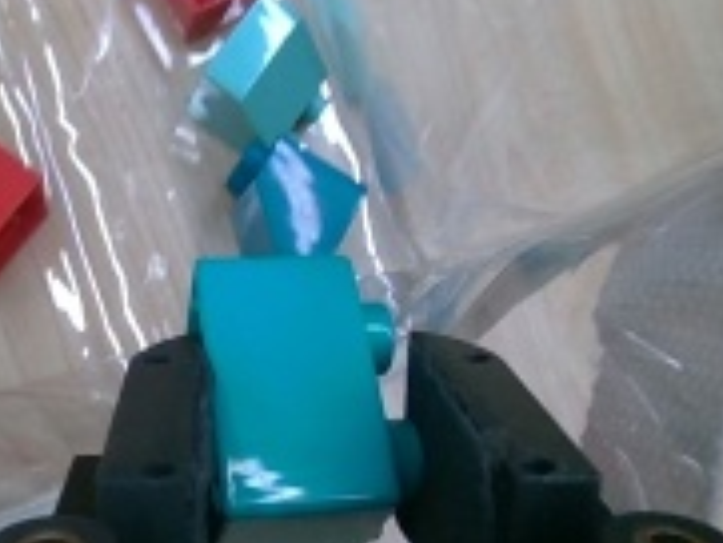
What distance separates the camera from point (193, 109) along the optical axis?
258mm

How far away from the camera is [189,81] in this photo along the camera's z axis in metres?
0.26

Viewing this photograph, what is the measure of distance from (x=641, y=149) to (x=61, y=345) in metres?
0.21

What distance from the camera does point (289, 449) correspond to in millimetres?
93

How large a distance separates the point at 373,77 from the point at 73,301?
11.9 cm

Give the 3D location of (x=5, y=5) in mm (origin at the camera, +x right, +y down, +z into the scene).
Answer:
(-103, -77, 247)

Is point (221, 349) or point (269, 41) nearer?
point (221, 349)

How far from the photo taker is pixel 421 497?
94 millimetres

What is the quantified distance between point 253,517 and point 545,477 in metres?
0.03

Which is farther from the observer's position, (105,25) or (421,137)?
(421,137)

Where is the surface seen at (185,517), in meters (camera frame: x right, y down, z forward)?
(-0.015, 0.021, 0.070)

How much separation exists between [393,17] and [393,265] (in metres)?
0.08

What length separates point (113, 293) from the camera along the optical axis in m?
0.25

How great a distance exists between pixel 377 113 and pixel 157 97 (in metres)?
0.07

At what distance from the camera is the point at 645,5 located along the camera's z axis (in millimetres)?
331

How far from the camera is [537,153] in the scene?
1.002 feet

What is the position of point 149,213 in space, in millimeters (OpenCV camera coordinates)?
(-63, -17, 253)

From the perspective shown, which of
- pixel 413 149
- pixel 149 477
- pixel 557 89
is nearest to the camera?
pixel 149 477

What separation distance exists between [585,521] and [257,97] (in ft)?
0.61

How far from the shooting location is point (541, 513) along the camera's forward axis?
2.92 inches

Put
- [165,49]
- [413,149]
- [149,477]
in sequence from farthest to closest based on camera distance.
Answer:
[413,149] → [165,49] → [149,477]

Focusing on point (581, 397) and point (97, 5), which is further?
point (581, 397)

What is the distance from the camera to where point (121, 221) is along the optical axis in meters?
0.25
